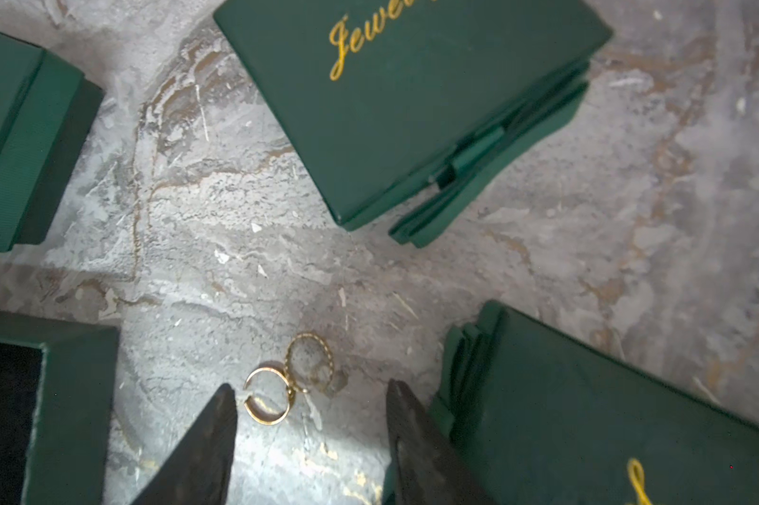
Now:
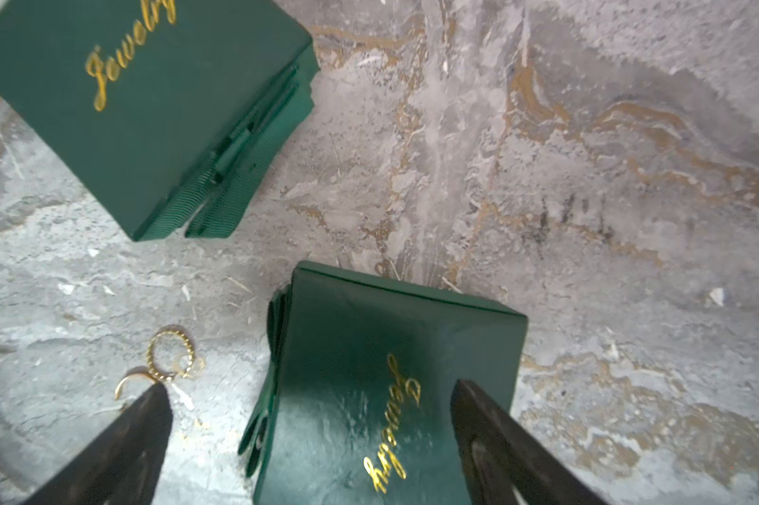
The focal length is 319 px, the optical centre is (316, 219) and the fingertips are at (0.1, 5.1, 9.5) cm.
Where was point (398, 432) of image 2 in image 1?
out of view
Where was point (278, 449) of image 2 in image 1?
out of view
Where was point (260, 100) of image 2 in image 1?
[525, 96]
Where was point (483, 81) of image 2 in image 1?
out of view
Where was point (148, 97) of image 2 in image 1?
[391, 74]
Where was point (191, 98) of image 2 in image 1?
[441, 82]
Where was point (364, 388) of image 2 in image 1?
[582, 495]
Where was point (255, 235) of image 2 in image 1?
[437, 254]
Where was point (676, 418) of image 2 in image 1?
out of view
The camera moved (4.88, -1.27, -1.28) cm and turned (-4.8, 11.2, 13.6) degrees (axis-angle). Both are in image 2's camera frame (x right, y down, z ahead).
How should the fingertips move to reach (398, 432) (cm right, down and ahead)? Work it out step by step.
In image 1: out of view, so can't triangulate
Depth ≈ 11.6 cm
Right of the camera ≈ 3.0 cm
Down from the camera ≈ 7.2 cm
From the fingertips = (right, down, depth) - fingertips = (3.0, 7.2, 11.6) - (0.1, 5.1, 9.5) = (2.9, 2.1, 2.1) cm
Would the fingertips close on that exact spot? no
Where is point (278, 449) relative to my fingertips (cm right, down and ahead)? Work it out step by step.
In image 1: out of view, so can't triangulate
Depth ≈ 11.7 cm
Right of the camera ≈ -1.4 cm
Down from the camera ≈ 7.9 cm
From the fingertips = (right, down, depth) - fingertips = (-1.4, 7.9, 11.7) - (0.1, 5.1, 9.5) = (-1.5, 2.8, 2.2) cm
Would the fingertips close on that exact spot? no
